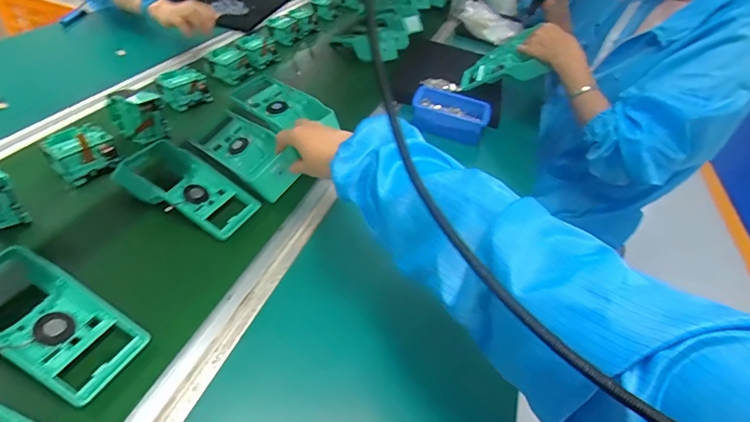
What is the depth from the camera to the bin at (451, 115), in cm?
87.5
